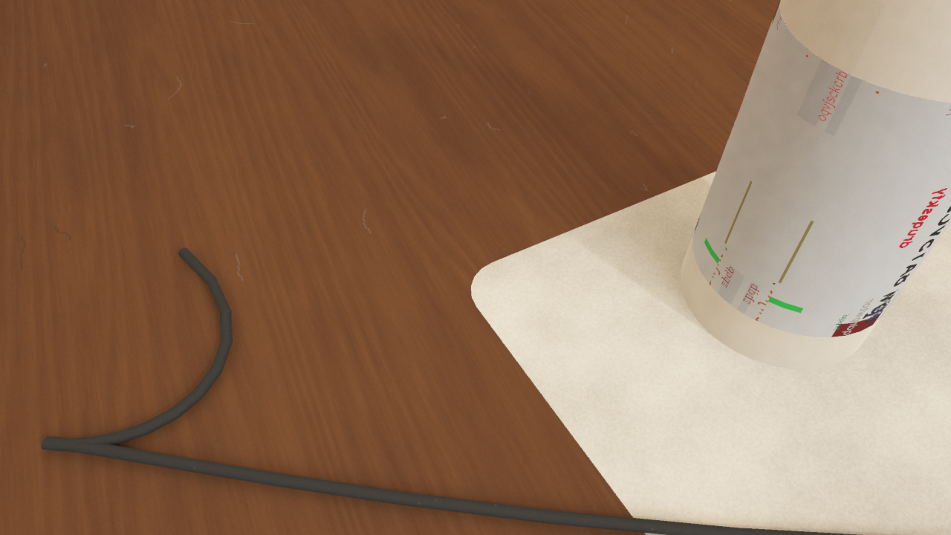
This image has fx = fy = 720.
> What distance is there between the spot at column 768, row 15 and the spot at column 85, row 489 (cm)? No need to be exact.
33 centimeters
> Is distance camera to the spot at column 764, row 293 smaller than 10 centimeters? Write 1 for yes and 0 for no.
0
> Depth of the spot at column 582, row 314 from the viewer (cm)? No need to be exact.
21 centimeters
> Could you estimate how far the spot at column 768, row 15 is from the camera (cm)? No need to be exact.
34 centimeters
